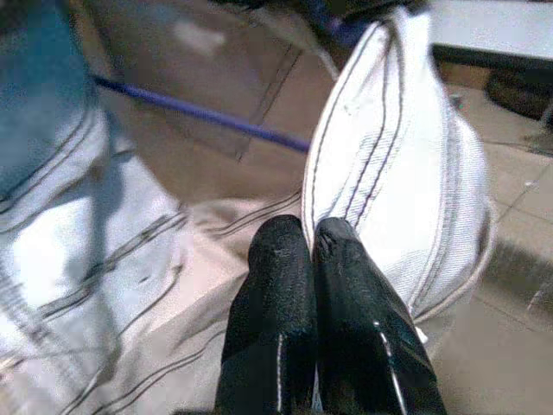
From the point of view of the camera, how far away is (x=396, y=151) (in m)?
0.123

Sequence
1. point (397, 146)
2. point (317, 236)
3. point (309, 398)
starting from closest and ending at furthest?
point (309, 398), point (317, 236), point (397, 146)

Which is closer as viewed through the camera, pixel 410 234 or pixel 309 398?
pixel 309 398

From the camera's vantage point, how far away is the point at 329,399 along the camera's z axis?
0.212 ft

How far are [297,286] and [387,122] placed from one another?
0.079 m

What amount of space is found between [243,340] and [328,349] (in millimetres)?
17

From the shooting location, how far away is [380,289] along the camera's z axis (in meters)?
0.067

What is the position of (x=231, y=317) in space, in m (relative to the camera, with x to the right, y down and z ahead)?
(-0.009, 0.021, 0.067)

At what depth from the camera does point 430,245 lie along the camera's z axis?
119 mm

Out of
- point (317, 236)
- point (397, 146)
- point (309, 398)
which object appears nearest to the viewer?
point (309, 398)

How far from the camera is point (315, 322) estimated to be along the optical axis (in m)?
0.065

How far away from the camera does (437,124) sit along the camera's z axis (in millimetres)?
135

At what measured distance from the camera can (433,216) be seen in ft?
0.403

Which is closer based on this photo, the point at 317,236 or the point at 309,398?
the point at 309,398

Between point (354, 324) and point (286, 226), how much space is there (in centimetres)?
3.0

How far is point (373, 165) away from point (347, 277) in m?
0.057

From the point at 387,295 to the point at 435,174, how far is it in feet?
0.255

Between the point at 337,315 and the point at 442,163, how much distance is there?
0.091m

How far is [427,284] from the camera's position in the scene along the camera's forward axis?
4.70 inches

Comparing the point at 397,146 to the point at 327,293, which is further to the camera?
the point at 397,146

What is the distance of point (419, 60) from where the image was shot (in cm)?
13.3

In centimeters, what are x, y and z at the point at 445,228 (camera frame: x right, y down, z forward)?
(5.8, 0.8, 12.4)

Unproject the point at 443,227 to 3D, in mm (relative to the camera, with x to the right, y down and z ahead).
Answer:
(57, 7, 124)
